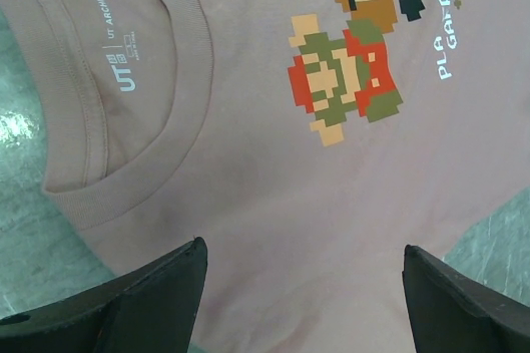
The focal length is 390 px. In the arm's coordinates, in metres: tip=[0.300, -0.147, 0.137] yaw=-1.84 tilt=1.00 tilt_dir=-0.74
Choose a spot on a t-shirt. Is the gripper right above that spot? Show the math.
T-shirt: at (317, 117)
Going straight down, the gripper lands at: (199, 225)
Error right in the image ≈ 0.088 m
Error up in the image ≈ 0.078 m
Image right, in the arm's axes = (cos(yaw), sin(yaw)) = (cos(-1.84), sin(-1.84)) = (-0.266, -0.964)
Image up, in the arm's axes = (-sin(yaw), cos(yaw)) = (0.964, -0.266)
Move = error right × image right + error up × image up = 0.088 × (-0.266, -0.964) + 0.078 × (0.964, -0.266) = (0.052, -0.106) m
Goal = tip + move = (0.300, -0.147) + (0.052, -0.106) = (0.352, -0.253) m
Length of the move = √(0.052² + (-0.106)²) = 0.118 m
Lined up (within 0.02 m)? 0.118 ≥ 0.02, so no
